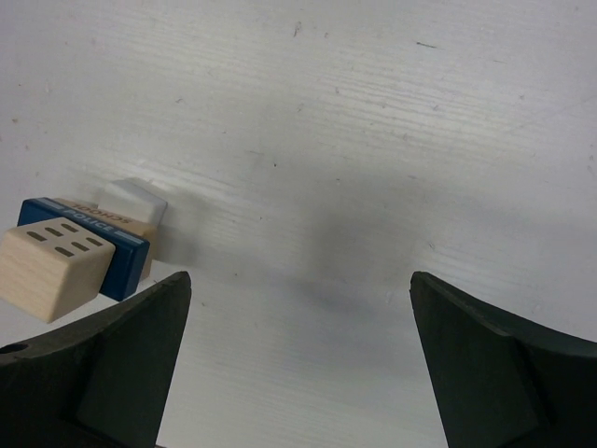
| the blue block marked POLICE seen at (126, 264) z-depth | 167 mm |
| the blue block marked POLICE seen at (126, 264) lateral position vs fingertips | left: 81 mm |
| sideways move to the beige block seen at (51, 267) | left: 95 mm |
